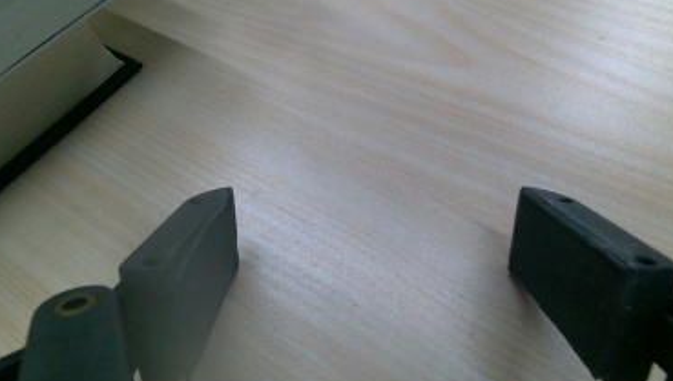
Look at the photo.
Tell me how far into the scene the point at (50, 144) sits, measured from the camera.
12.6 cm.
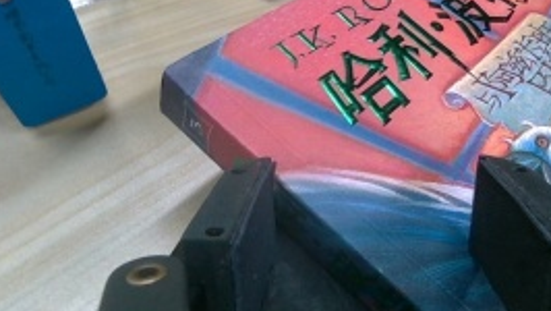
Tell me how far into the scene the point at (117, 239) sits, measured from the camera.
14.8 cm.
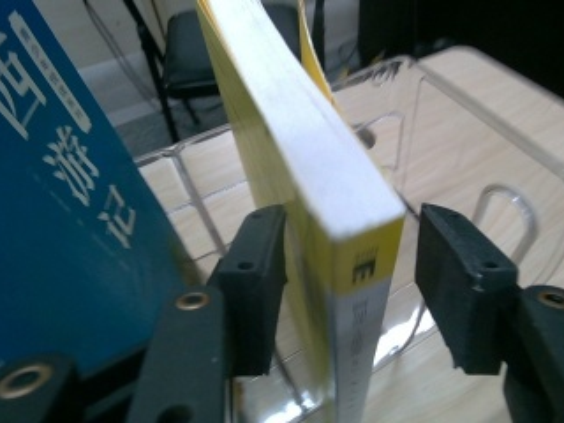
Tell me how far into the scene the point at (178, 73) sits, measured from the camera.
95.9 cm.
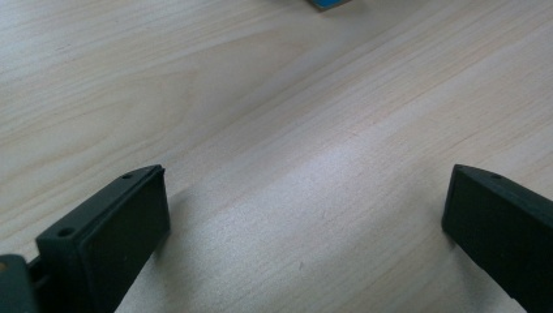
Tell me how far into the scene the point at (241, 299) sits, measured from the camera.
9.0 cm.
